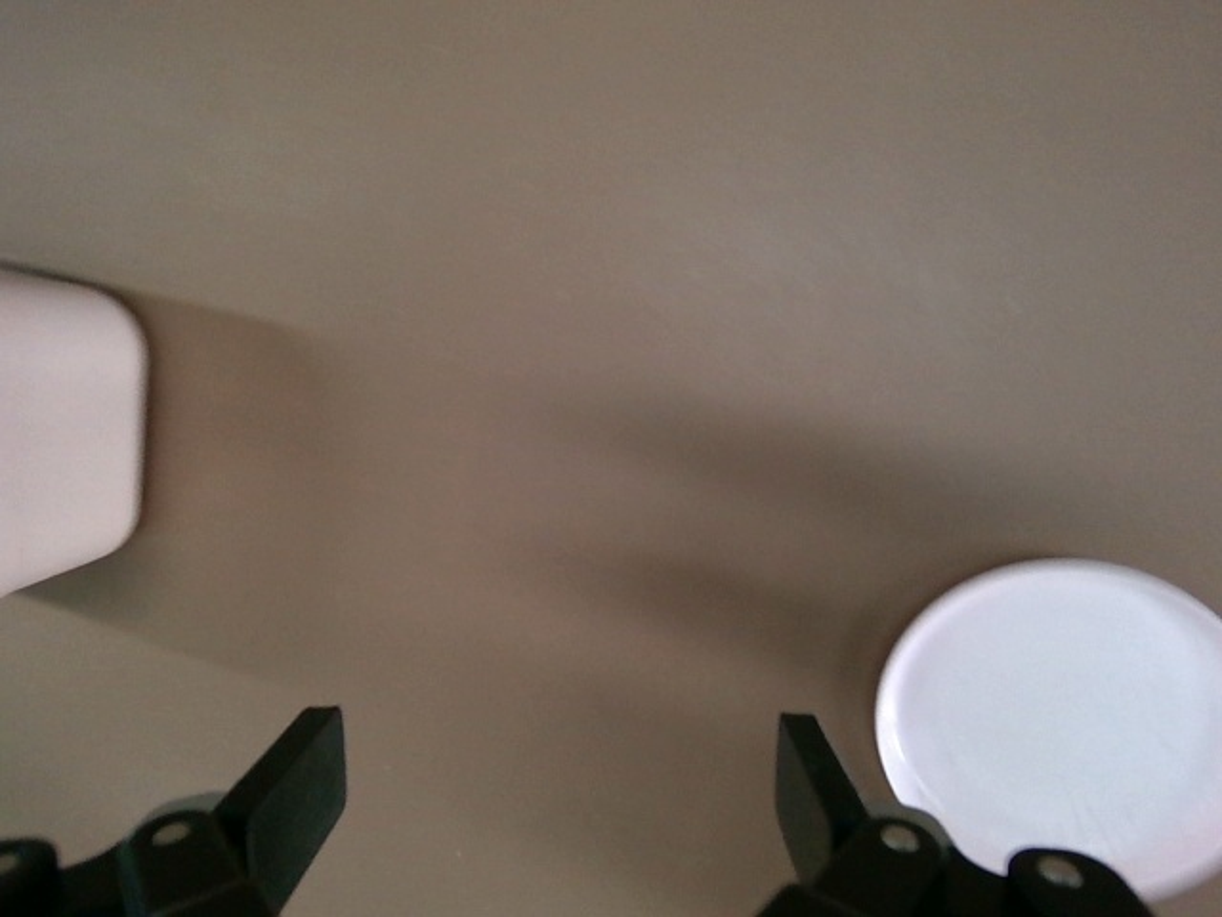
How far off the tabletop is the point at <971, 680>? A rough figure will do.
~0 mm
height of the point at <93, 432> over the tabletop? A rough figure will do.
~52 mm
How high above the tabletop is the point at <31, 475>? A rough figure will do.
~100 mm
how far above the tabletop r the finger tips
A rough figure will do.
~277 mm
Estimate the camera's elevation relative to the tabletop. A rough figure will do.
~423 mm
